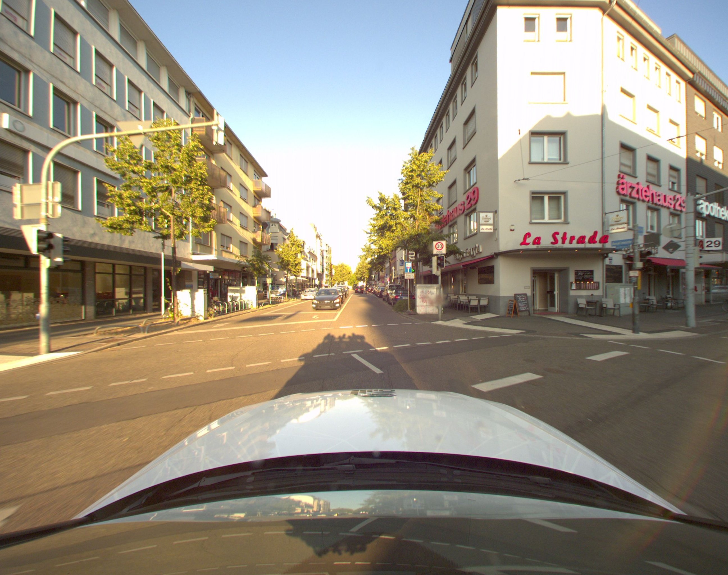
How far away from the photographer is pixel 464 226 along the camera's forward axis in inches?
735

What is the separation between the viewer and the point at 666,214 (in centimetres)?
1773

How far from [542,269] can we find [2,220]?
24.1m

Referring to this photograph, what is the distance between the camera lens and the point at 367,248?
107 feet

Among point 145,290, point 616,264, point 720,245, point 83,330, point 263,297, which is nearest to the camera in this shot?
point 83,330

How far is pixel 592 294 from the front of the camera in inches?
554

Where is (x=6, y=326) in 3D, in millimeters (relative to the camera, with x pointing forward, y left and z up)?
(9745, 12957, -1448)

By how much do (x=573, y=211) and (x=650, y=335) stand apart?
26.0 feet

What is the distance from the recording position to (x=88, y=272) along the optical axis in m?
12.6

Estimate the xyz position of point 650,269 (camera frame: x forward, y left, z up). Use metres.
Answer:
(17.04, -17.64, 0.98)

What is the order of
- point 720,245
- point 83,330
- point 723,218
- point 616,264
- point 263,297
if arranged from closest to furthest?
point 83,330 < point 616,264 < point 720,245 < point 723,218 < point 263,297

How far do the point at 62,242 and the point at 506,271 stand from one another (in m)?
16.6

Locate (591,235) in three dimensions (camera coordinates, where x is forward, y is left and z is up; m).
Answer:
(12.51, -10.22, 2.31)

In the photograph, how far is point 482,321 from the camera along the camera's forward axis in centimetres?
1132

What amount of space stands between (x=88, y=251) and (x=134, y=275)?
476 centimetres

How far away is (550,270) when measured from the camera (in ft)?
50.4

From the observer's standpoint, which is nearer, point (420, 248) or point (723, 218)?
point (420, 248)

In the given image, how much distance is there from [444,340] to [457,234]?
14148 mm

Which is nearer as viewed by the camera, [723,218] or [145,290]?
[145,290]

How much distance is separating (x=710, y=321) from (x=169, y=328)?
22.1 meters

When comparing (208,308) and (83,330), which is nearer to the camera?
(83,330)

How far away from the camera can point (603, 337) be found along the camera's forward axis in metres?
8.14

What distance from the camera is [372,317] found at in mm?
13629
